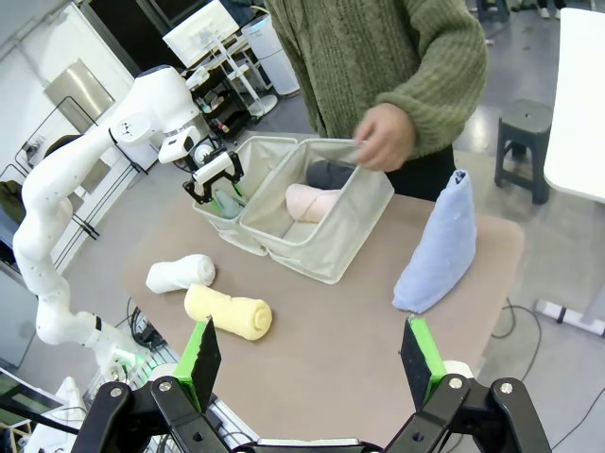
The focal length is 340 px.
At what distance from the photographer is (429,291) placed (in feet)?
1.831

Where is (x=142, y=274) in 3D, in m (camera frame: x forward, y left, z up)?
(1.076, 0.562, -0.137)

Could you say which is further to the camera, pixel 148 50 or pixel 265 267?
pixel 148 50

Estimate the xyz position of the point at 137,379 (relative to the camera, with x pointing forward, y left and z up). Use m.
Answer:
(0.993, 0.573, -0.494)

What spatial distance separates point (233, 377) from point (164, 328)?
0.307 meters

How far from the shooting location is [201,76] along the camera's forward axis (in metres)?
3.038

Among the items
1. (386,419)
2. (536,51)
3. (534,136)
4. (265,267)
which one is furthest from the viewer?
(536,51)

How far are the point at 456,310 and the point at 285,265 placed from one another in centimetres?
40.0

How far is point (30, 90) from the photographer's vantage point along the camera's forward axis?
2.938m

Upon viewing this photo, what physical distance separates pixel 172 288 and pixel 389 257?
0.587 meters

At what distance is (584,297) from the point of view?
3.716ft

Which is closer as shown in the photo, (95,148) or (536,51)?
(95,148)

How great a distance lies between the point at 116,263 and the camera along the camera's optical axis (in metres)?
3.072

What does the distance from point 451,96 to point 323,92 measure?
0.315m

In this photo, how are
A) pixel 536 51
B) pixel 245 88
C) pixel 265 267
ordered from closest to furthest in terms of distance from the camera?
1. pixel 265 267
2. pixel 536 51
3. pixel 245 88

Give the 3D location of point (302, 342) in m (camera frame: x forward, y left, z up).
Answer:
(0.657, 0.008, -0.214)

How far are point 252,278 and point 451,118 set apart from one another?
0.570 meters

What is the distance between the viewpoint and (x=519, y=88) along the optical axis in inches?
81.28

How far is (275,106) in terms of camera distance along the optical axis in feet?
11.545

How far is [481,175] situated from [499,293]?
1.492 meters

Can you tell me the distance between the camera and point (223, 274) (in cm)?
88.3

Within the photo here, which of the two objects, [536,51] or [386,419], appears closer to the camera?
[386,419]

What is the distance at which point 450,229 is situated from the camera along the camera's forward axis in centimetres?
50.9
